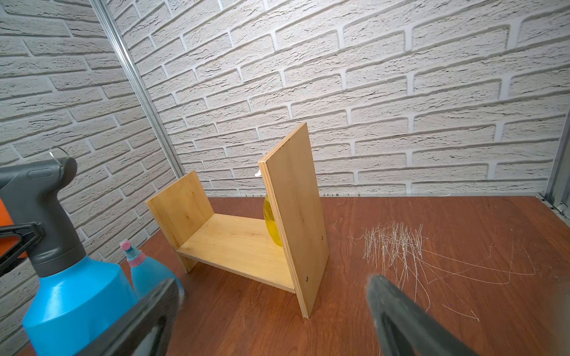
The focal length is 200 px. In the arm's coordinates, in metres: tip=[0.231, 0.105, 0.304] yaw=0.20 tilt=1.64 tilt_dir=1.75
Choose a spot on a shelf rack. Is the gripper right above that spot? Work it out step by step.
Shelf rack: pixel (234, 243)
Where the gripper would land: below the image
Error right in the image ≈ -0.170 m
Error up in the image ≈ 0.322 m
Image right, in the arm's axes = (cos(yaw), sin(yaw)) = (cos(0.20), sin(0.20)) = (0.980, 0.199)
Image up, in the arm's axes = (-sin(yaw), cos(yaw)) = (-0.199, 0.980)
Move = error right × image right + error up × image up = -0.170 × (0.980, 0.199) + 0.322 × (-0.199, 0.980) = (-0.231, 0.282) m
New position = tip + move = (0.231, 0.105) + (-0.231, 0.282) = (0.000, 0.387) m
Length of the move = √((-0.231)² + 0.282²) = 0.365 m
Lined up (within 0.02 m)? 0.365 ≥ 0.02, so no
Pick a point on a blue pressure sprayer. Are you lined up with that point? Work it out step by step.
Blue pressure sprayer: pixel (77, 295)
Where the gripper would land: below the image
Error right in the image ≈ -0.259 m
Error up in the image ≈ 0.093 m
Image right, in the arm's axes = (cos(yaw), sin(yaw)) = (cos(0.20), sin(0.20)) = (0.980, 0.199)
Image up, in the arm's axes = (-sin(yaw), cos(yaw)) = (-0.199, 0.980)
Move = error right × image right + error up × image up = -0.259 × (0.980, 0.199) + 0.093 × (-0.199, 0.980) = (-0.272, 0.040) m
New position = tip + move = (0.231, 0.105) + (-0.272, 0.040) = (-0.041, 0.145) m
Length of the move = √((-0.272)² + 0.040²) = 0.275 m
Lined up (within 0.02 m)? 0.275 ≥ 0.02, so no
